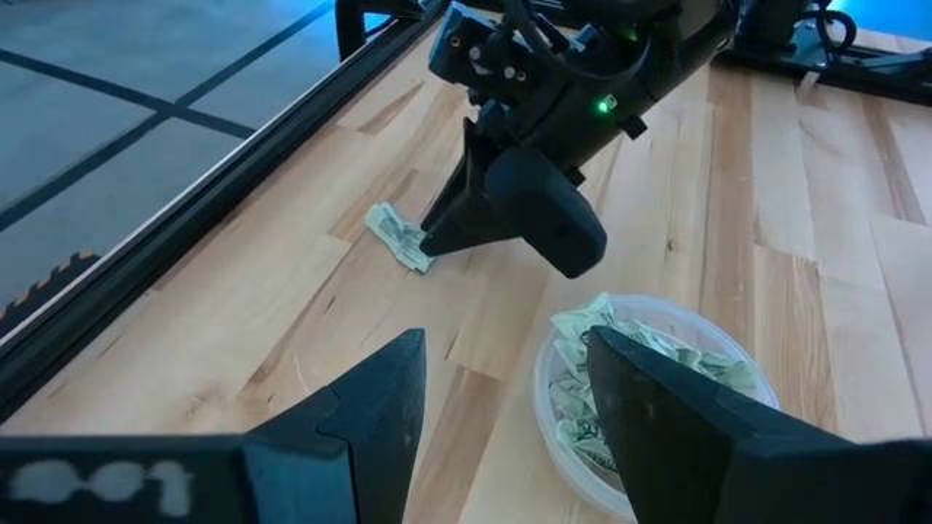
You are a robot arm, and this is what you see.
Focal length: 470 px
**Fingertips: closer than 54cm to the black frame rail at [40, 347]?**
Yes

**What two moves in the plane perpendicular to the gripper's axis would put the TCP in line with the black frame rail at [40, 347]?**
23.3cm to the left, then 6.6cm down

